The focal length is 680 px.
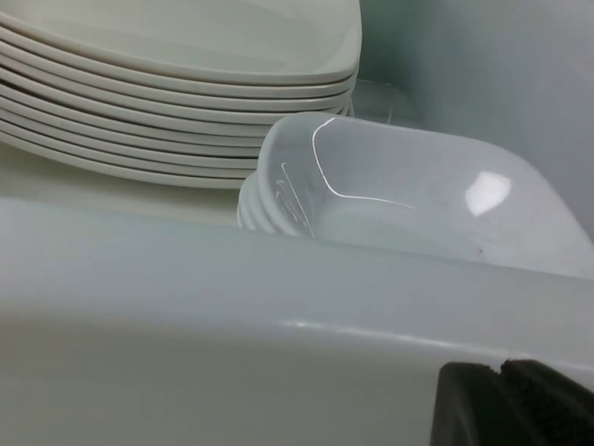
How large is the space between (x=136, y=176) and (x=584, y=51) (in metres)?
0.25

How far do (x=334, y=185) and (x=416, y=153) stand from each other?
41 mm

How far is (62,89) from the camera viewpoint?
1.137 ft

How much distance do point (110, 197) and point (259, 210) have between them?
158mm

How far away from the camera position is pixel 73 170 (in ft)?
1.31

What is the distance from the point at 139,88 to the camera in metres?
0.34

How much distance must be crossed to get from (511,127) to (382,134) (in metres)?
0.15

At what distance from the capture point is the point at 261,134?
364 mm

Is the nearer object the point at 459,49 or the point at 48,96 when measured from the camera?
the point at 48,96

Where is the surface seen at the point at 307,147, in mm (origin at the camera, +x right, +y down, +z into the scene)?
(4, -33, 296)

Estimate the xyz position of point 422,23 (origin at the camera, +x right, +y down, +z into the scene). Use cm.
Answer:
(10.3, -16.5, 58.6)

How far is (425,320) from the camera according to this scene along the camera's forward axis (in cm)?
12.4

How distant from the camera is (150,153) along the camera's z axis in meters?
0.37

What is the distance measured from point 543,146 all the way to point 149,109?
0.22m

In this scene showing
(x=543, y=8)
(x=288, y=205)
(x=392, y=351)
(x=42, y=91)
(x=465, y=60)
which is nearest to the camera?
(x=392, y=351)

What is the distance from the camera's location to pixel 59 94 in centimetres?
34.6

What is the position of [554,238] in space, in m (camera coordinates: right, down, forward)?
(0.101, 0.006, 0.282)

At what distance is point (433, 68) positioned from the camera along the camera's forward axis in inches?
22.08

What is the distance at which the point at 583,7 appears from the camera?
390 mm

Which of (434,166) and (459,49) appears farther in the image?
(459,49)

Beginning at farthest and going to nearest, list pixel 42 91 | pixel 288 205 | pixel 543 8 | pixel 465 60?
pixel 465 60 → pixel 543 8 → pixel 42 91 → pixel 288 205

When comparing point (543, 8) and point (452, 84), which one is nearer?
point (543, 8)

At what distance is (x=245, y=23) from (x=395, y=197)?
20.8cm
